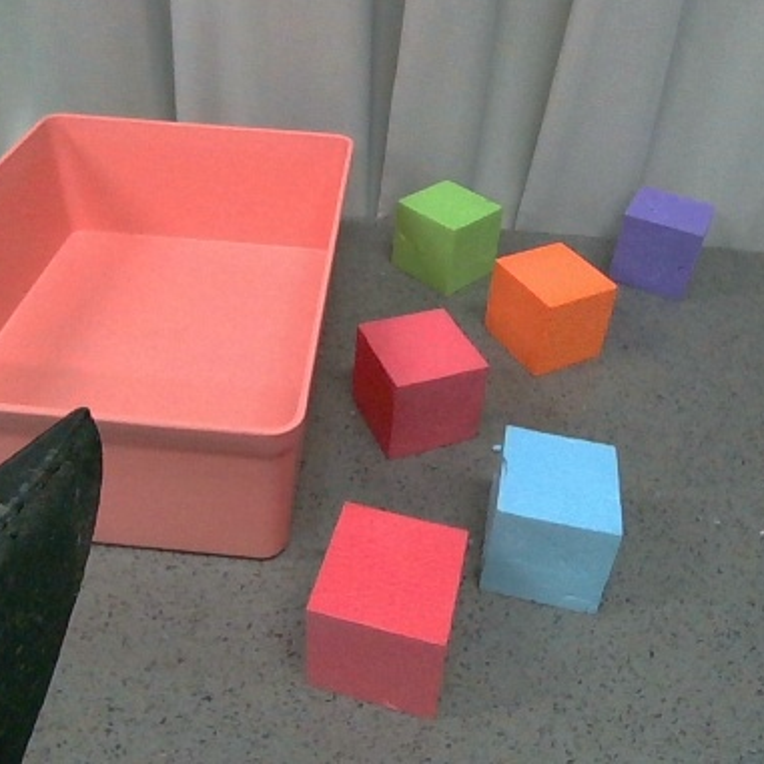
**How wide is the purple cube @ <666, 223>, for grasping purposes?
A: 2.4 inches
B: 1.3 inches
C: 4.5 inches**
A: 2.4 inches

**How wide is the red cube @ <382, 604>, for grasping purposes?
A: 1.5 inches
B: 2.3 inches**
B: 2.3 inches

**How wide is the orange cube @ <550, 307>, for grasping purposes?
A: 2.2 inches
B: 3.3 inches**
B: 3.3 inches

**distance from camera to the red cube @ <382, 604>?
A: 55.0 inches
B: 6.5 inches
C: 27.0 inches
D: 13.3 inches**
D: 13.3 inches

